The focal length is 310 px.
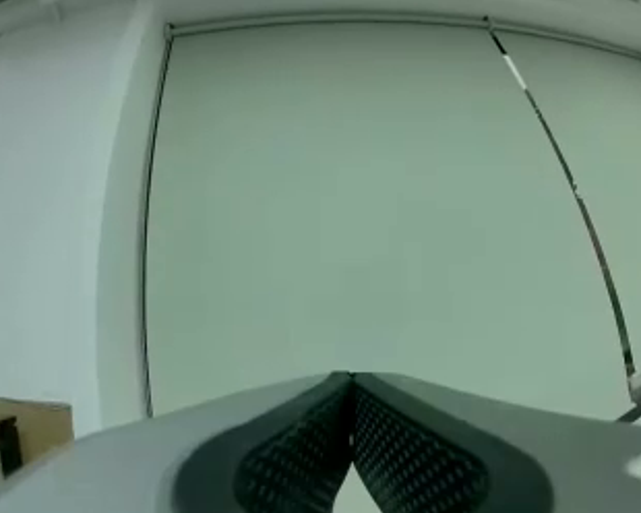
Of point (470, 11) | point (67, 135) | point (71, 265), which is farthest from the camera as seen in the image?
point (470, 11)

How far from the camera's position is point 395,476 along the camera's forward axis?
8.6cm

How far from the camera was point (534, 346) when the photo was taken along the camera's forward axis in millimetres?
923

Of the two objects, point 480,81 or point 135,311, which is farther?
point 480,81

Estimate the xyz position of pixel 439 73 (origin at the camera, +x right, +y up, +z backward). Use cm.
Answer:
(54.3, 83.9, -122.2)

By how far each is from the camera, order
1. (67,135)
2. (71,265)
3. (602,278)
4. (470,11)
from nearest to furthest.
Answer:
(71,265) → (67,135) → (602,278) → (470,11)

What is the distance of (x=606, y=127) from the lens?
3.939 ft

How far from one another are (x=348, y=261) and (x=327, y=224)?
0.14m

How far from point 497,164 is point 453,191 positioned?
0.847ft

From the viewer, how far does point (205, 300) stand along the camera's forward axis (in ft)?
3.11

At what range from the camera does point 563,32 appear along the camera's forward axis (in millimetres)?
1390

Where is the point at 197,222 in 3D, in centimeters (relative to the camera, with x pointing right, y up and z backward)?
(-41.3, 11.0, -101.0)

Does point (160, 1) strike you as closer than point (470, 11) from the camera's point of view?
Yes

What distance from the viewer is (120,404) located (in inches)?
29.17

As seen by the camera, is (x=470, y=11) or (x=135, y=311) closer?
(x=135, y=311)

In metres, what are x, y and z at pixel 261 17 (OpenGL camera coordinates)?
(-0.309, 1.162, -1.266)

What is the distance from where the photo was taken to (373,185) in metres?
1.06

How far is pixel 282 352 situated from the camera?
2.997ft

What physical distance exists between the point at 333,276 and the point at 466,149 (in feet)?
2.42

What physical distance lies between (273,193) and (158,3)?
3.737 feet

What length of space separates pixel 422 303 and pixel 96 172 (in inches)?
42.89

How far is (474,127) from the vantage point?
3.761 ft

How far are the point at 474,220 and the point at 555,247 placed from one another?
363 millimetres
